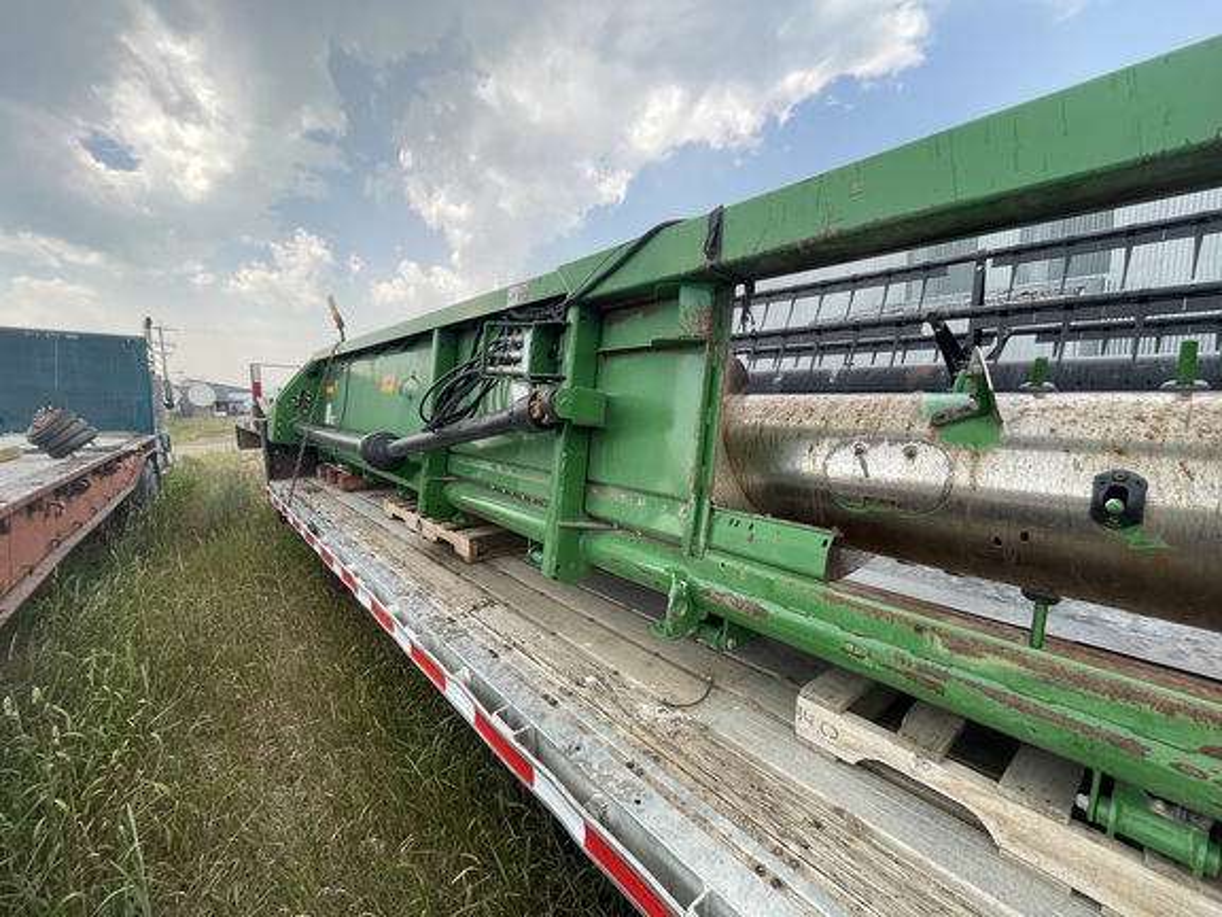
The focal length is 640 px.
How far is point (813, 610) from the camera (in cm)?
155.4
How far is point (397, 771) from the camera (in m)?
2.344
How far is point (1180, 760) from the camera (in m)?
1.121
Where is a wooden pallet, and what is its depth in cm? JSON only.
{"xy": [457, 533], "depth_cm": 304.5}
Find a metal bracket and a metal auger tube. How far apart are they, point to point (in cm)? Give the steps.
Metal bracket: pixel (979, 393), depth ~ 142.1 cm
Metal auger tube: pixel (1008, 487), depth ~ 142.1 cm
Difference across the image ~ 21.9 cm
Depth difference = 142.1 - 142.1 = 0.0 cm
Total distance = sqrt(difference across the image**2 + depth difference**2) = sqrt(21.9**2 + 0.0**2) = 21.9 cm
